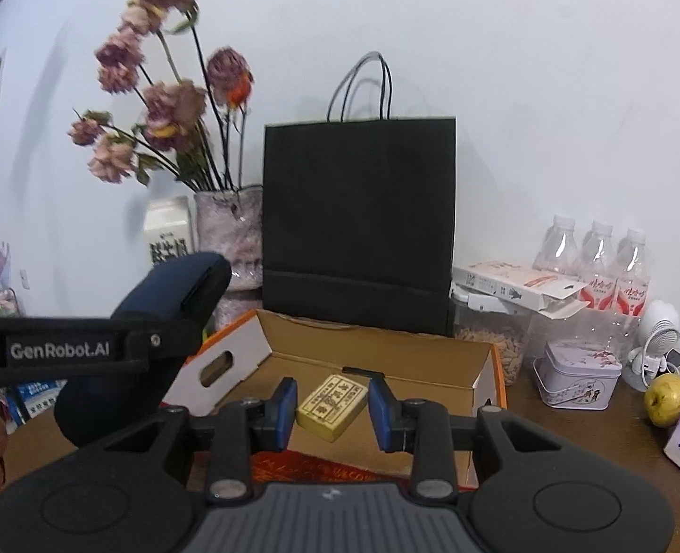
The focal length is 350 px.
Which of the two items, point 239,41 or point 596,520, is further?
point 239,41

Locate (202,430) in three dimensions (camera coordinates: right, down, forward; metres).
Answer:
(-0.038, 0.042, 0.086)

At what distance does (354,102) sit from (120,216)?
0.604 metres

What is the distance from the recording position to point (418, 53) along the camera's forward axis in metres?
0.429

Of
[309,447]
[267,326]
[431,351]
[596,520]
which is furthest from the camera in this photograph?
[267,326]

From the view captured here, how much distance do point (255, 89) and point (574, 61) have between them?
0.508 meters

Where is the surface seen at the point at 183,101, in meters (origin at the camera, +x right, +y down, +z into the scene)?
(-0.187, -0.215, 0.357)

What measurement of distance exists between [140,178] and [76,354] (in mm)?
453

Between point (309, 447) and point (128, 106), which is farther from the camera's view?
point (128, 106)

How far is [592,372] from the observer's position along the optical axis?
1.100 feet

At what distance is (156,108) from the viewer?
1.141ft

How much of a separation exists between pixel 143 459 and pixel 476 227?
49.4 cm

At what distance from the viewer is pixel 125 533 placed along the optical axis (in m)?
0.035

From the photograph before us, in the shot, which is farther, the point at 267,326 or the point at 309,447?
the point at 267,326

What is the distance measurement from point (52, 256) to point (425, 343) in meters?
1.197

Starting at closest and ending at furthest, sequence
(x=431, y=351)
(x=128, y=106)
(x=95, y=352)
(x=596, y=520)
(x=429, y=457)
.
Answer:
(x=596, y=520), (x=429, y=457), (x=95, y=352), (x=431, y=351), (x=128, y=106)

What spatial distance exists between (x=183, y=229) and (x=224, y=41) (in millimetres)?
368

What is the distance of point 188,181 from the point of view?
0.480 m

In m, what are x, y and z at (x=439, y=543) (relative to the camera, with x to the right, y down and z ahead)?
(0.015, 0.039, 0.040)

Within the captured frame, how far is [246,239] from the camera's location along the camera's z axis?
48.1cm

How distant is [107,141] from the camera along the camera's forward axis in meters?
0.386

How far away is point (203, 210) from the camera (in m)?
0.472

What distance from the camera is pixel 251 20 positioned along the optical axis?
488mm
